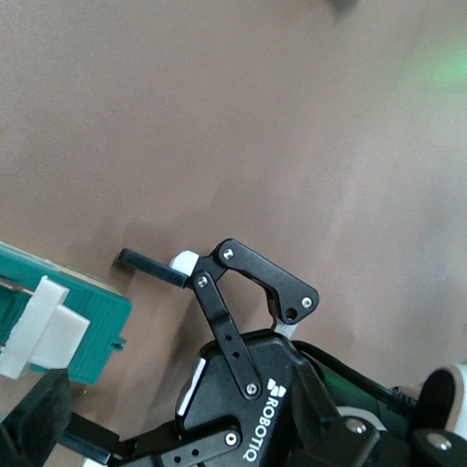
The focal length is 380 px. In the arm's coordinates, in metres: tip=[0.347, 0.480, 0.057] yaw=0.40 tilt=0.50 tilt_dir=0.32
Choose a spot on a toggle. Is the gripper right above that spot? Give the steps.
Toggle: pixel (39, 332)
Where the gripper would land: (135, 324)
Offset right in the picture ≈ -0.055 m
Offset up in the picture ≈ 0.024 m (measured parallel to the ground, though from here the point appears below the landing spot)
Picture right, in the arm's axes = (cos(yaw), sin(yaw)) = (cos(0.40), sin(0.40)) = (0.921, 0.389)
Picture up, in the arm's axes = (-sin(yaw), cos(yaw)) = (-0.389, 0.921)
Move = offset right × picture right + offset up × picture up = -0.055 × (0.921, 0.389) + 0.024 × (-0.389, 0.921) = (-0.060, 0.001) m
Target = tip + move = (0.347, 0.480) + (-0.060, 0.001) = (0.287, 0.481) m
Distance to move = √((-0.060)² + 0.001²) = 0.060 m
Lined up (within 0.02 m)? 0.060 ≥ 0.02, so no
